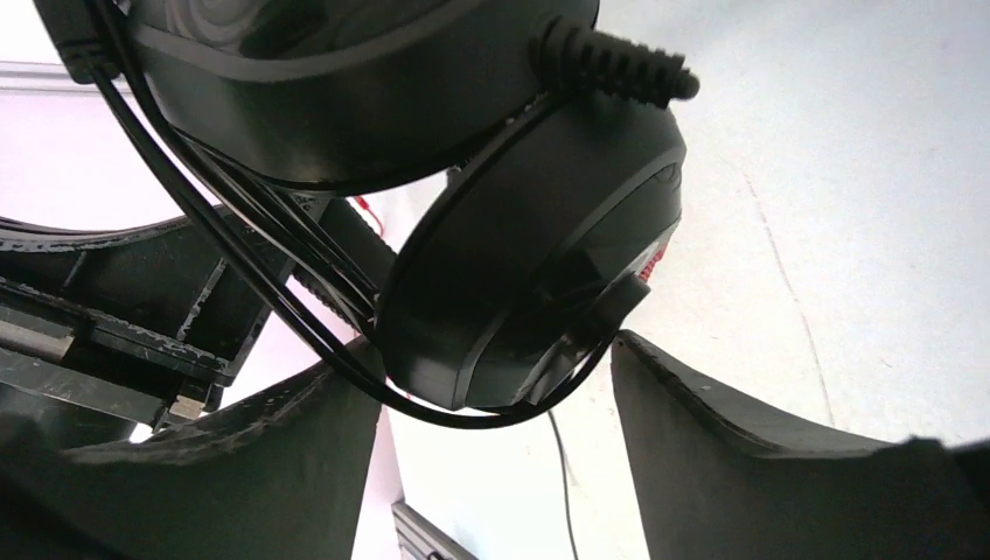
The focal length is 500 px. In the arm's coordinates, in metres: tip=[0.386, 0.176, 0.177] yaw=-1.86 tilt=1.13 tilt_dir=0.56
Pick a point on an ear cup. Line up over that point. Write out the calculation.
Ear cup: at (514, 286)
Spot straight below the gripper: (802, 270)
Gap right in the image ≈ 0.045 m, ignoring height (the point only appears left of the landing spot because of the viewpoint)
Gap up in the image ≈ 0.030 m, ignoring height (the point only appears below the landing spot because of the viewpoint)
Image right, in the arm's axes = (cos(yaw), sin(yaw)) = (cos(-1.86), sin(-1.86)) = (-0.285, -0.958)
Image up, in the arm's axes = (-sin(yaw), cos(yaw)) = (0.958, -0.285)
Move = gap right × image right + gap up × image up = 0.045 × (-0.285, -0.958) + 0.030 × (0.958, -0.285) = (0.016, -0.052) m
New position = tip + move = (0.386, 0.176) + (0.016, -0.052) = (0.402, 0.124) m
Length of the move = √(0.016² + (-0.052)²) = 0.054 m
Lined up before moving (within 0.02 m)? 0.054 ≥ 0.02, so no
